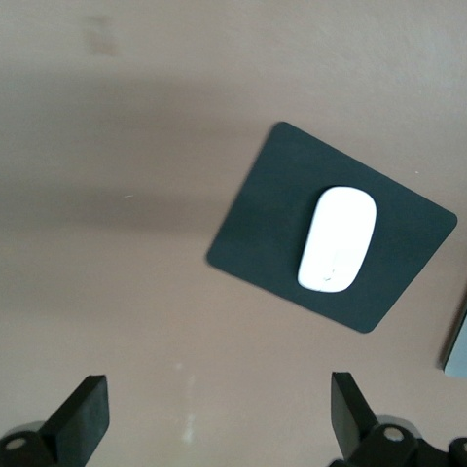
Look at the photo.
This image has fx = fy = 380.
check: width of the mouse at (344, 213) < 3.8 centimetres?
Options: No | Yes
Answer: No
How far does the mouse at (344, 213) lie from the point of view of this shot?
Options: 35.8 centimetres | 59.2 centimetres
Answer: 35.8 centimetres
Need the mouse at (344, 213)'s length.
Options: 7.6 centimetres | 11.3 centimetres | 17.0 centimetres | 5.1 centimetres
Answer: 11.3 centimetres
